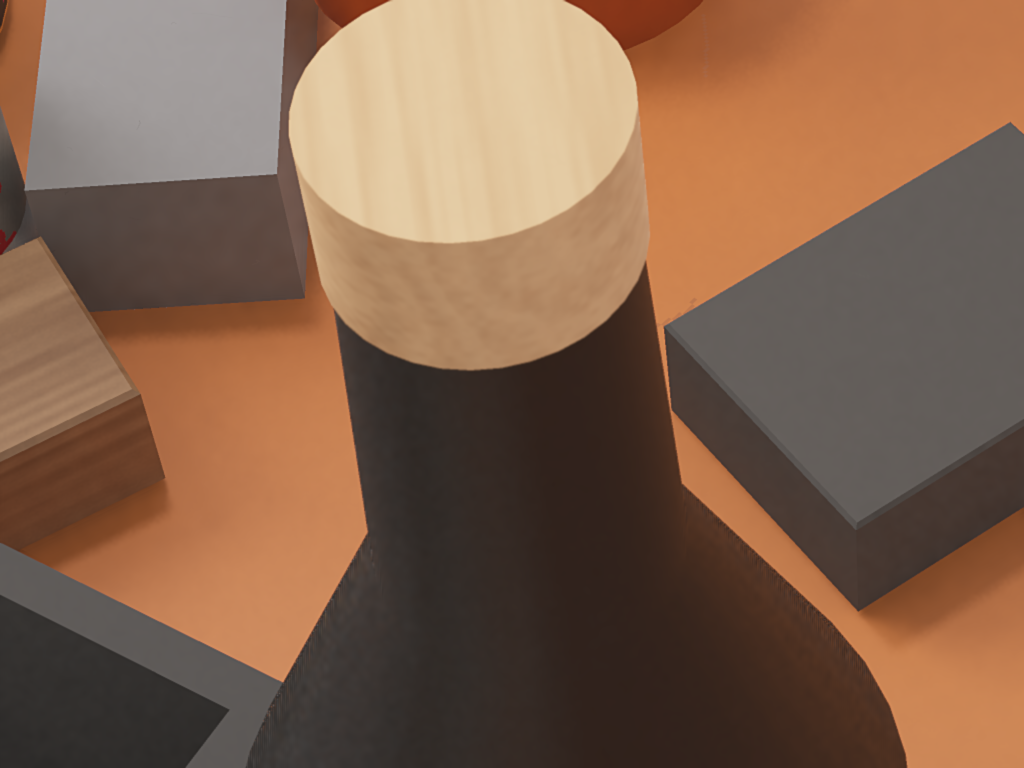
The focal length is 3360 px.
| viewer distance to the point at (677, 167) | 683 mm |
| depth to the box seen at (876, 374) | 611 mm |
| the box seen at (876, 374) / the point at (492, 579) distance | 304 mm |
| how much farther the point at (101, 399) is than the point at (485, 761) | 290 mm |
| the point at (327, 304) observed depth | 670 mm |
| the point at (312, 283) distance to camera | 673 mm |
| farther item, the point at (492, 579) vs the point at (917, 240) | the point at (917, 240) |
